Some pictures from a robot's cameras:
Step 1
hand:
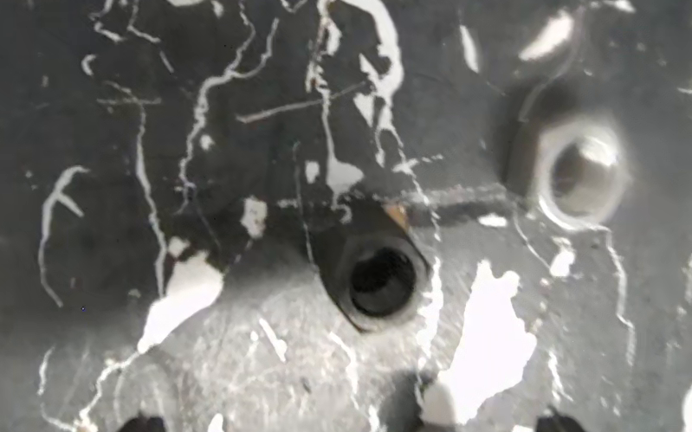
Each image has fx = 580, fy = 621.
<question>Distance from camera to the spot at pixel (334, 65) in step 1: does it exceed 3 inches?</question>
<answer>Yes</answer>
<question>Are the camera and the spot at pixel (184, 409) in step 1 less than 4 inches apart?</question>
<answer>No</answer>
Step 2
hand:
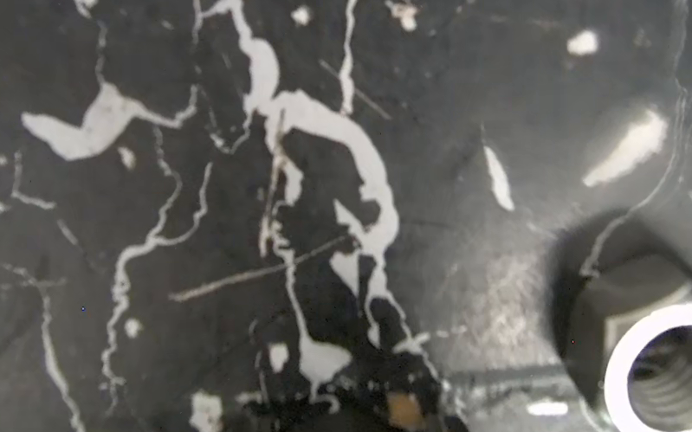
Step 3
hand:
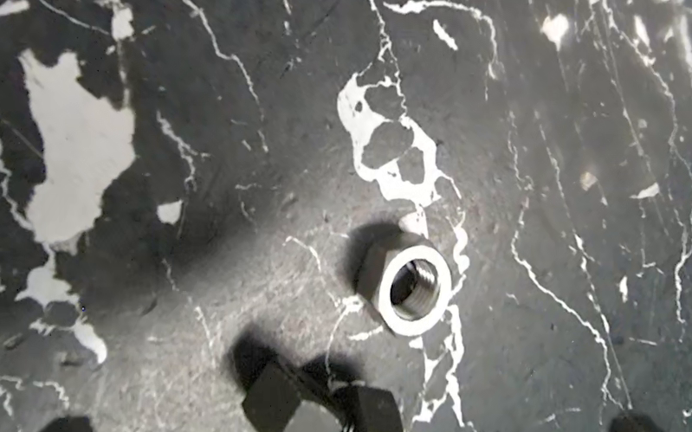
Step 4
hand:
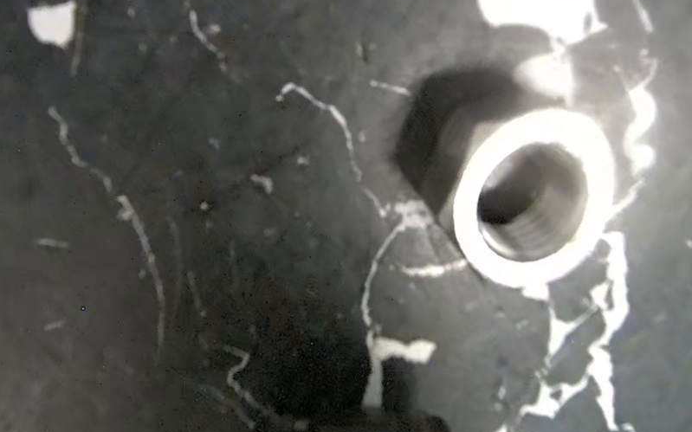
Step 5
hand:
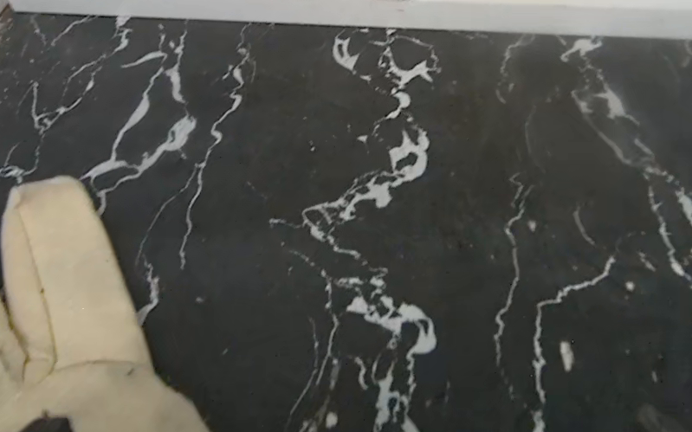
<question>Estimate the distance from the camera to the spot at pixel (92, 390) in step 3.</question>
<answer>About 5.8 inches</answer>
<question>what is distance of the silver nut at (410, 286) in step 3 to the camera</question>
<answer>About 7.0 inches</answer>
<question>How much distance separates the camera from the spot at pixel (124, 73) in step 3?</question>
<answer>About 5.3 inches</answer>
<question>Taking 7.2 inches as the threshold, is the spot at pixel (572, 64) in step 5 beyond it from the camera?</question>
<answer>Yes</answer>
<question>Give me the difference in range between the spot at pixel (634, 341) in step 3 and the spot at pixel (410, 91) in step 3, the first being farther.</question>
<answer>About 2.2 inches</answer>
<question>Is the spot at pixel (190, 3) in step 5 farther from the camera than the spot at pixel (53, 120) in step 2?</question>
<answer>Yes</answer>
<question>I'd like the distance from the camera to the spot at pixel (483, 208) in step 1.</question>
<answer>About 5.5 inches</answer>
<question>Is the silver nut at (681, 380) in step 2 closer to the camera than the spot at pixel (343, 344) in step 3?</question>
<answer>Yes</answer>
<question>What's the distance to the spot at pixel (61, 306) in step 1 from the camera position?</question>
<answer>About 4.9 inches</answer>
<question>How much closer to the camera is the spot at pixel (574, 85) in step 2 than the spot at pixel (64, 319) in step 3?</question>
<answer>2.3 inches</answer>
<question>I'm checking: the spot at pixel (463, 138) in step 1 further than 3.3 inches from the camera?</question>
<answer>Yes</answer>
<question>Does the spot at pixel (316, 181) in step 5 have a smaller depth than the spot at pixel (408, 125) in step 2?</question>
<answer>No</answer>
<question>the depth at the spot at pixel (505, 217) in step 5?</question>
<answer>About 8.4 inches</answer>
